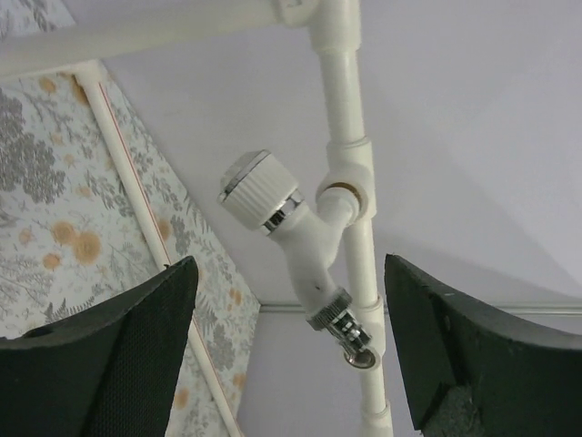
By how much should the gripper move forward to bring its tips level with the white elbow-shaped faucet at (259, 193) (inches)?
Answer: 1.6 in or so.
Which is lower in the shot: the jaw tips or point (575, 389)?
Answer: Point (575, 389) is lower in the shot.
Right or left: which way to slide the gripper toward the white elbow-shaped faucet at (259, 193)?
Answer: Looks like left.
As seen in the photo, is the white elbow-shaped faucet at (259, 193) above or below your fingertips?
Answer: In the photo, the white elbow-shaped faucet at (259, 193) is above the fingertips.
